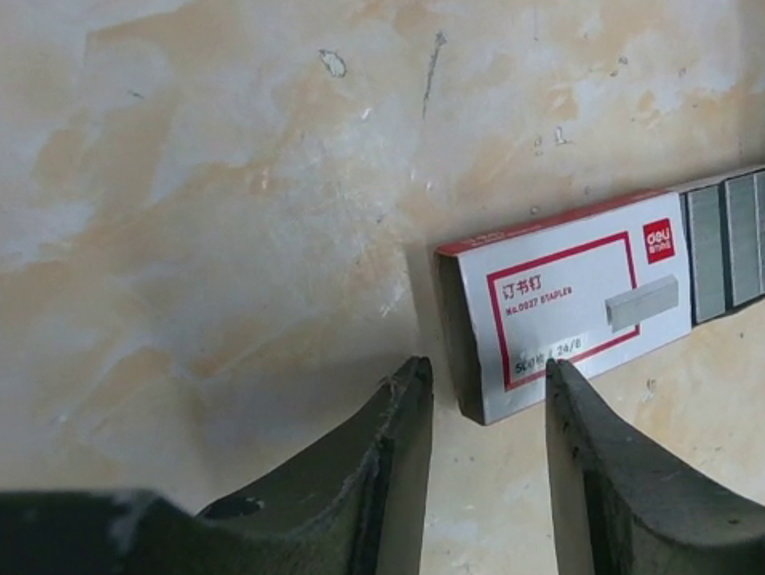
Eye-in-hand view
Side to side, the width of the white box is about 3.9 cm.
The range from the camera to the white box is 15.8 cm.
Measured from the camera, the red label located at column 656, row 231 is 17.3 cm away.
